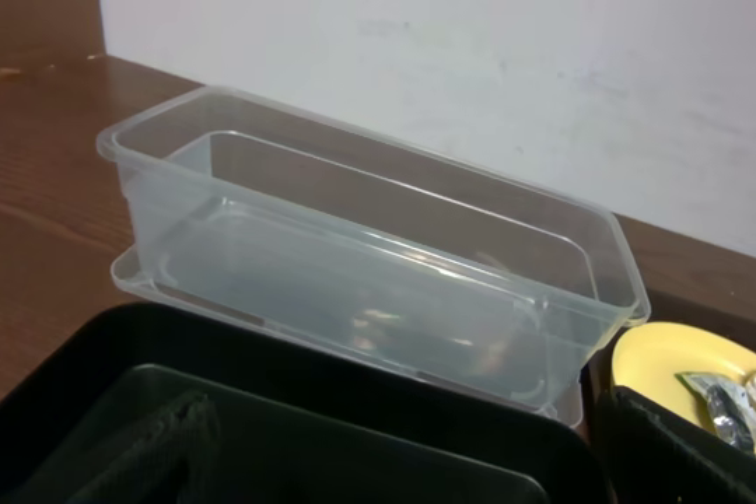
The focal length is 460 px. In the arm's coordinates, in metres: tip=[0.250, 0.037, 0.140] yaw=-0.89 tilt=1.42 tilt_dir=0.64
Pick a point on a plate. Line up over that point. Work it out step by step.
Plate: at (662, 349)
Spot straight below the gripper: below the picture
Gap right in the picture ≈ 0.250 m
Gap up in the picture ≈ 0.196 m
Picture right, in the arm's axes = (cos(yaw), sin(yaw)) = (cos(-0.89), sin(-0.89)) = (0.629, -0.777)
Picture up, in the arm's axes = (-sin(yaw), cos(yaw)) = (0.777, 0.629)
Move = gap right * picture right + gap up * picture up = 0.250 * (0.629, -0.777) + 0.196 * (0.777, 0.629) = (0.310, -0.071) m
Target = tip + move = (0.250, 0.037) + (0.310, -0.071) = (0.560, -0.034) m
Length of the move = sqrt(0.310^2 + (-0.071)^2) = 0.318 m
Lined up before the move (within 0.02 m)? 0.318 >= 0.02, so no
